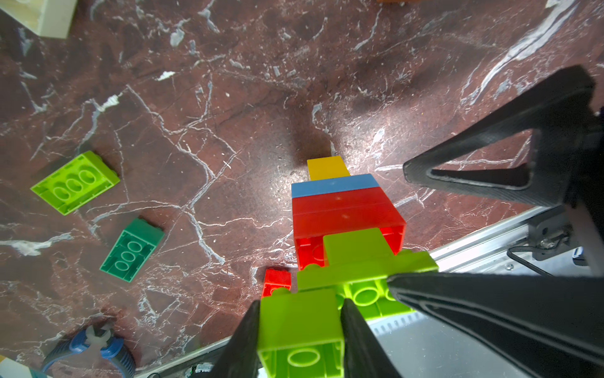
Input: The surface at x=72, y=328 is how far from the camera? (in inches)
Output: 11.7 inches
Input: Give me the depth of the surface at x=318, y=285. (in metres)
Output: 0.092 metres
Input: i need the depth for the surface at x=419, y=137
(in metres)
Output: 0.202 metres
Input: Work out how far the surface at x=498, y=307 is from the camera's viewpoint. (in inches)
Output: 2.5 inches
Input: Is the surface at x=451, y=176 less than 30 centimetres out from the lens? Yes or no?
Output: yes
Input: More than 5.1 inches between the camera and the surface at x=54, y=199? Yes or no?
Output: yes
